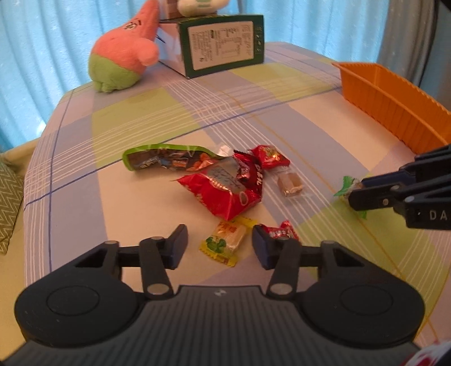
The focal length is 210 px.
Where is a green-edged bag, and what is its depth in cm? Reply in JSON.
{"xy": [166, 159], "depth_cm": 21.0}
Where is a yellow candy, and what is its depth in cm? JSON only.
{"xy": [223, 242], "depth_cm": 16.0}
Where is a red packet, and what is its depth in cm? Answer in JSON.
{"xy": [223, 194], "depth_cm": 16.6}
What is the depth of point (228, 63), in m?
0.414
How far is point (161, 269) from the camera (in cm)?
7.1
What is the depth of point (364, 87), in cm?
27.0
